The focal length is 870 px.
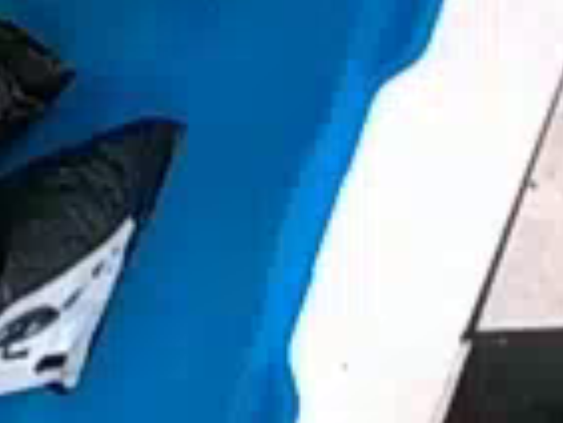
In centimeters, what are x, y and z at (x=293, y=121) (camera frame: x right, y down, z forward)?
(0.2, -2.1, 20.7)

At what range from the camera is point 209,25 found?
22.3cm

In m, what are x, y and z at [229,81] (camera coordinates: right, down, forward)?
(-0.013, -0.033, 0.219)

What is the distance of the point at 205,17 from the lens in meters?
0.223

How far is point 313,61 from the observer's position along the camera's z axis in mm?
204

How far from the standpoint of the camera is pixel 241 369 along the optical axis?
217 millimetres

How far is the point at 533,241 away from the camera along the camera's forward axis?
5.907ft

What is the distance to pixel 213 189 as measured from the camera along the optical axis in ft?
0.732

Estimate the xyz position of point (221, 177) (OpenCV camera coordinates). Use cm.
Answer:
(-1.6, -0.9, 22.1)

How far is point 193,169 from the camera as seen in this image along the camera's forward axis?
227mm

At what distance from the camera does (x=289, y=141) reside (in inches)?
8.20

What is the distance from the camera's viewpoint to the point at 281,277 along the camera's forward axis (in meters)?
0.213
